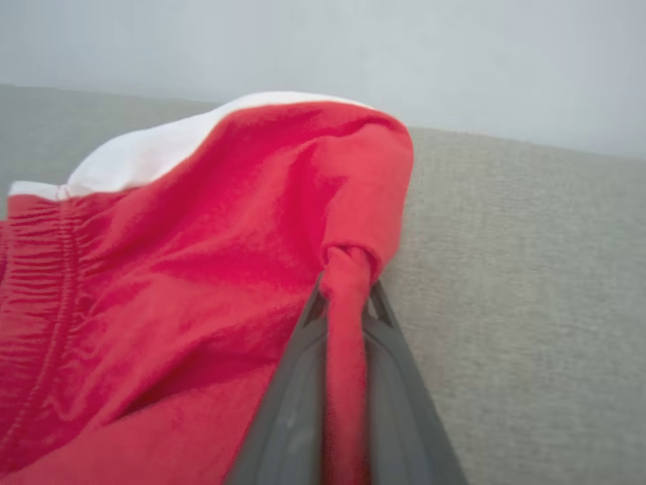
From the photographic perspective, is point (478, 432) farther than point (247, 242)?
No

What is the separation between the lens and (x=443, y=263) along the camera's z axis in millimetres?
145

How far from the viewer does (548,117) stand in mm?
362

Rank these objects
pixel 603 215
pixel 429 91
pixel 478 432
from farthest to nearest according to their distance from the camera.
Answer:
pixel 429 91 → pixel 603 215 → pixel 478 432

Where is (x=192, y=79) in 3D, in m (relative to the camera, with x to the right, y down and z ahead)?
(-0.177, -0.223, 0.486)

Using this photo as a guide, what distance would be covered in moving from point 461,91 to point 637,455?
1.268ft

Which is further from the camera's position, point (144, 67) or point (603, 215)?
point (144, 67)

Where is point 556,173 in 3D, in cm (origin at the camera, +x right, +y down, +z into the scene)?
(13.5, -4.1, 17.8)

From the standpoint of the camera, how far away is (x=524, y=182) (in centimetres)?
17.6

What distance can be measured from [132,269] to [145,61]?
0.43 meters

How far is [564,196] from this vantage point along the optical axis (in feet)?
0.54

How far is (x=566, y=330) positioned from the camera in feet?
0.38

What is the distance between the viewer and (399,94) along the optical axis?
405 mm

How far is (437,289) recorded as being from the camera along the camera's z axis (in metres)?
0.14

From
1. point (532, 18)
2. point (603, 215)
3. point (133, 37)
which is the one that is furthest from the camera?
point (133, 37)

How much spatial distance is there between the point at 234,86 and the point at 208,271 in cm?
38.8

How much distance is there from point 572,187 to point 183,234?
0.21 m

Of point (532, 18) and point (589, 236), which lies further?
point (532, 18)

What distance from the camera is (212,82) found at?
47.9 cm

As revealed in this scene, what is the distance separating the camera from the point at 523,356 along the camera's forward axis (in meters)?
0.11

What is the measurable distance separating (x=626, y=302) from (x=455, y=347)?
0.249ft

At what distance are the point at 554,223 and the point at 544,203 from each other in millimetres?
16

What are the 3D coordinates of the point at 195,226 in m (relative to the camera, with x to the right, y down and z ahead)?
(-0.065, -0.008, 0.179)
